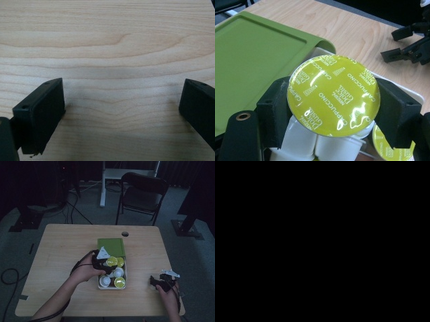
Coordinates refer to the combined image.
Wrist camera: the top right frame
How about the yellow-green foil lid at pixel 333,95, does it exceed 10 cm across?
no
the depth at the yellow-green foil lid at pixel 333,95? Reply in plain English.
Maybe 7.5 cm.
